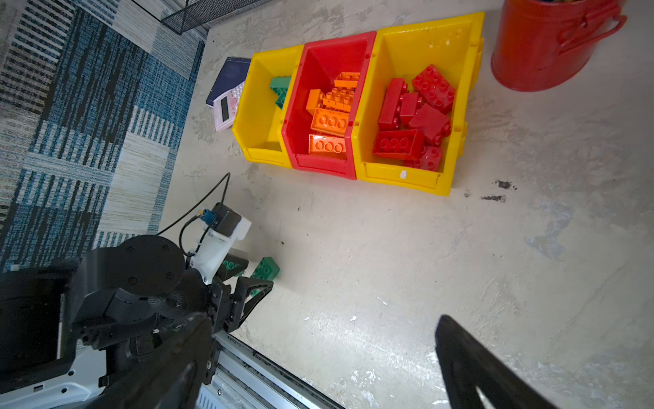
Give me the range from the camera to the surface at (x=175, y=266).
approx. 220 mm
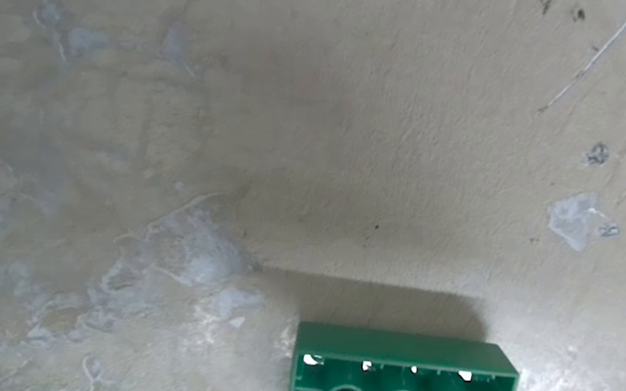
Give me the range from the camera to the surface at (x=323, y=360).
approx. 140 mm
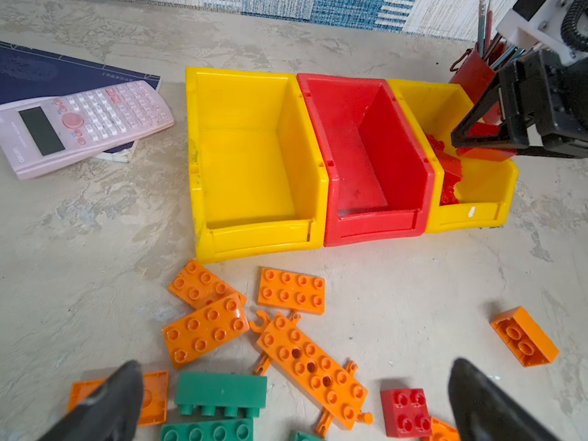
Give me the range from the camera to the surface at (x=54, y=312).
approx. 257 mm
